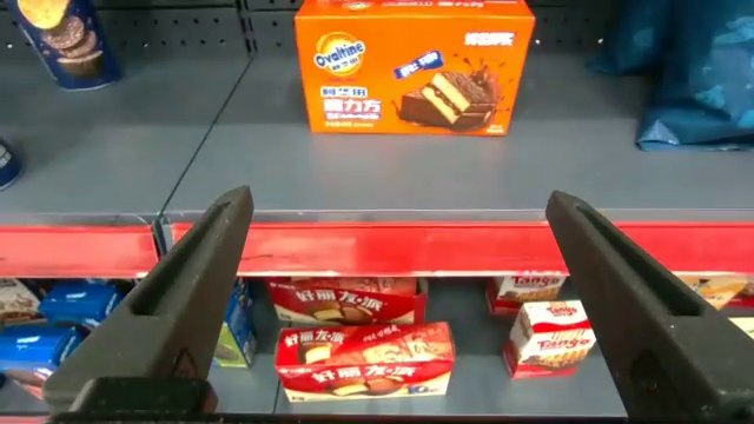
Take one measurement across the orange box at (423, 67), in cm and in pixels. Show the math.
Real size ≈ 18.6 cm
Edges: (301, 67), (522, 67)
Size in pixels = 522 − 301 = 221 px
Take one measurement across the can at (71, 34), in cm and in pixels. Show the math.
Real size ≈ 6.6 cm
Edges: (37, 52), (98, 22)
Size in pixels = √((98 − 37)² + (52 − 22)²) = 68 px
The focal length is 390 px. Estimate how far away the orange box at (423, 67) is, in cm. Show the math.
Distance = focal length × real size ÷ size in pixels = 390 × 18.6 ÷ 221 = 32.8 cm
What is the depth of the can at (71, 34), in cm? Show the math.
Distance = focal length × real size ÷ size in pixels = 390 × 6.6 ÷ 68 = 37.9 cm
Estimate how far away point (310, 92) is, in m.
0.342
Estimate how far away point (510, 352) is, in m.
0.573
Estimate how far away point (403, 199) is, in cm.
28.7
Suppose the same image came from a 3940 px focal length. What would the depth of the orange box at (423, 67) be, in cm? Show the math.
Distance = focal length × real size ÷ size in pixels = 3940 × 18.6 ÷ 221 = 331.6 cm
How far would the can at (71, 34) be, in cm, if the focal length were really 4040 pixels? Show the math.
Distance = focal length × real size ÷ size in pixels = 4040 × 6.6 ÷ 68 = 392.1 cm
